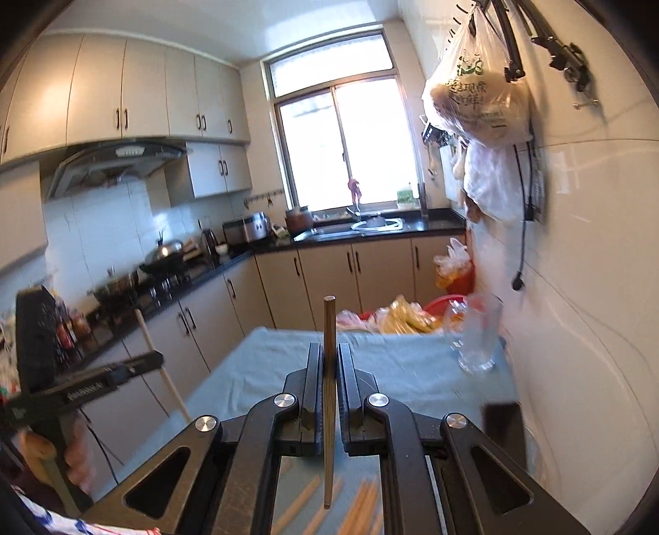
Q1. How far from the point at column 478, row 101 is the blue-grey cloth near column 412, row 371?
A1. ~22.8 inches

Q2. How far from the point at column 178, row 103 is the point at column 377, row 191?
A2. ~65.6 inches

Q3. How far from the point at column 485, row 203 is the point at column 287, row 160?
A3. ~74.7 inches

